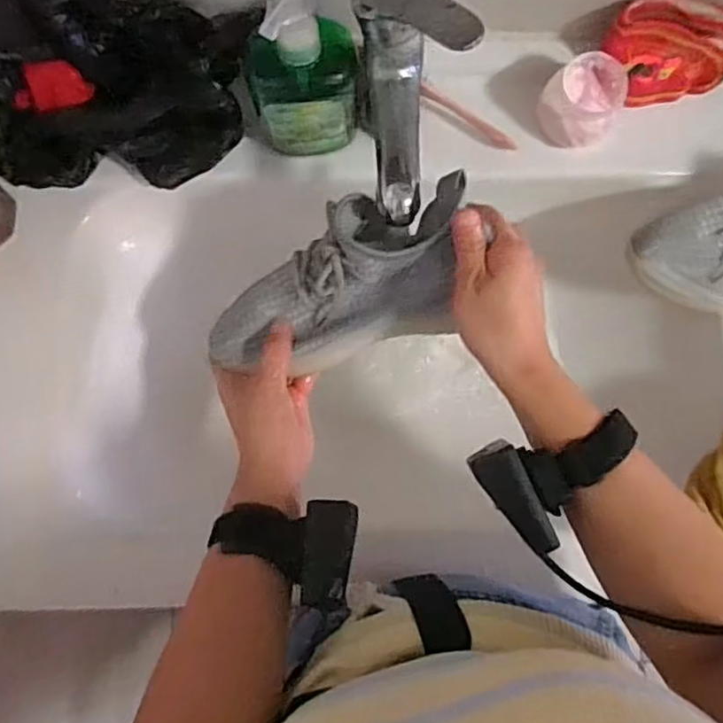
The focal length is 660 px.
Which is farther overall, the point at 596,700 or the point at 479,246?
the point at 479,246

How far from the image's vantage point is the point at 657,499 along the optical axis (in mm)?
393

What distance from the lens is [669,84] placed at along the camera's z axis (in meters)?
0.57

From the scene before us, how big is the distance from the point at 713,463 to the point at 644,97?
1.045ft

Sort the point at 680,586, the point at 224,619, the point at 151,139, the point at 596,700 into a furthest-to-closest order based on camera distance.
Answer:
the point at 151,139 > the point at 224,619 > the point at 680,586 > the point at 596,700

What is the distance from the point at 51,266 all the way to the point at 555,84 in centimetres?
45.1

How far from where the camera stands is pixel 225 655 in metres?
0.40

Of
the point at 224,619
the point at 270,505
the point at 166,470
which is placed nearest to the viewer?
the point at 224,619

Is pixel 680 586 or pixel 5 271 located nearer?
pixel 680 586

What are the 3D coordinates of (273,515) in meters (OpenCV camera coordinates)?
(-0.061, 0.106, 0.461)

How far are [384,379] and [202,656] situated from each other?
34.5 cm

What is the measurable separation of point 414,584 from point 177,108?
1.365 feet

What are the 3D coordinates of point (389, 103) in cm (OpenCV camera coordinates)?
(1.9, -18.0, 45.7)

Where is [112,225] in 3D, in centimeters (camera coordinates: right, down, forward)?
(-22.0, -12.0, 58.2)

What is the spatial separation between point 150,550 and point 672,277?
0.50 metres

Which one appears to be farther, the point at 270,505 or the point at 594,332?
the point at 594,332

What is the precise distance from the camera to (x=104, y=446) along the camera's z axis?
1.922 feet

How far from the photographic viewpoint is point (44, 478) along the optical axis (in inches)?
21.93

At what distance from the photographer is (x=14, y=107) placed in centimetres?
53.0

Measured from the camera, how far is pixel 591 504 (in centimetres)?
41.0

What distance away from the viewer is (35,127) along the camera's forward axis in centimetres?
53.9

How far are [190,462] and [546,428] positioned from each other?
35.6cm

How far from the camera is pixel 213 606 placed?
42.1cm
